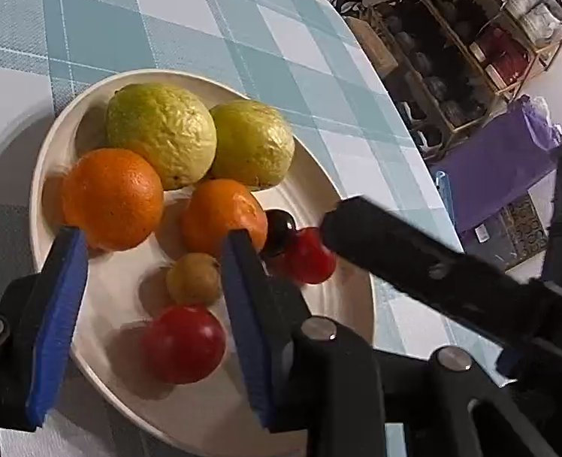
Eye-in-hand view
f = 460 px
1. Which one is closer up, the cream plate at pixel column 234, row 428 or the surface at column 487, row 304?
the surface at column 487, row 304
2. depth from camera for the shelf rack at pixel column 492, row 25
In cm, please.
149.3 centimetres
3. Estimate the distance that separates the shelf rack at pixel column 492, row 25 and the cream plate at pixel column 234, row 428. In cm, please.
173.7 centimetres
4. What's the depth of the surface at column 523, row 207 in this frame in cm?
163.8 centimetres
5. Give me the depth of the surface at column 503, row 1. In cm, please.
139.4 centimetres
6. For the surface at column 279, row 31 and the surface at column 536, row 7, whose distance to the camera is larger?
the surface at column 536, row 7
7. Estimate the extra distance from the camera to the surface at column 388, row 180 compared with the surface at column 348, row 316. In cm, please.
15.8 centimetres
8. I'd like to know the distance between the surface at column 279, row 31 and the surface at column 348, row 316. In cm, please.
28.5 centimetres
